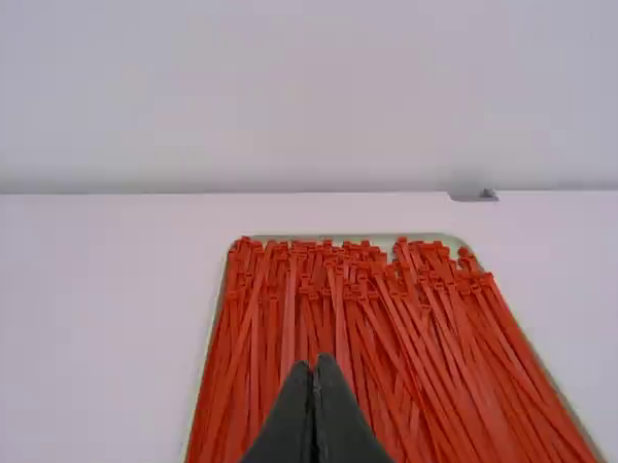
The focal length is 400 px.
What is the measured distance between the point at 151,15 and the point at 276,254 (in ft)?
1.044

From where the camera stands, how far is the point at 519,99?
53.1cm

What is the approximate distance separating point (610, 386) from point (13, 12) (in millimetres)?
696

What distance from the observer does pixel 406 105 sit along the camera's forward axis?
531mm

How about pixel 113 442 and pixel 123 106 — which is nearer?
pixel 113 442

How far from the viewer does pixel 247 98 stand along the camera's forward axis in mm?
521

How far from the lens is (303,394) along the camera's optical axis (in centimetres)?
7.3

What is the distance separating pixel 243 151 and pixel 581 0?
455mm

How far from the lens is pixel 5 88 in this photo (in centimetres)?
50.2

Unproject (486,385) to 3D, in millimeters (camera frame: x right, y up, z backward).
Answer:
(130, -112, -290)

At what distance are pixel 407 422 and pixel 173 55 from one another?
472mm

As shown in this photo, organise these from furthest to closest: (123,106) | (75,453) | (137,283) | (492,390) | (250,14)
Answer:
(123,106), (250,14), (137,283), (492,390), (75,453)

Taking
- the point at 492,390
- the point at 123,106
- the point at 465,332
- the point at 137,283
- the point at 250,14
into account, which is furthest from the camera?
the point at 123,106

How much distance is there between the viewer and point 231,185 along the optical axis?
583 mm

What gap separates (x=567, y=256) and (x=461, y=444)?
288 millimetres

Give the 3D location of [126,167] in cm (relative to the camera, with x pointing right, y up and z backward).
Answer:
(-25.6, 9.0, -56.3)

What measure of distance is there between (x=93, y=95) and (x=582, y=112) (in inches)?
25.63

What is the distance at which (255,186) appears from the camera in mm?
585

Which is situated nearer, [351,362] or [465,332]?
[351,362]

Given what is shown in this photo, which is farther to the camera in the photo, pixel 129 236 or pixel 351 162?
pixel 351 162

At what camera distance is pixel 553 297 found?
0.385m

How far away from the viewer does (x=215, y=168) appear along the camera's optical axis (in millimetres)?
569

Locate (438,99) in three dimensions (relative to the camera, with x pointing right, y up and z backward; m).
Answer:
(0.171, 0.175, -0.529)
